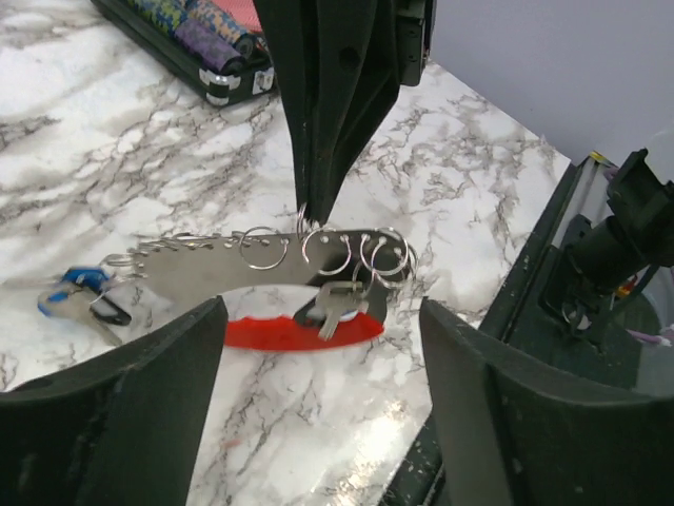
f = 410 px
The axial distance from the jaws to the silver key seen at column 68, row 300 is 5.2 cm.
The TCP must translate sideways to align with the silver key seen at column 68, row 300, by 15.2 cm to the left.
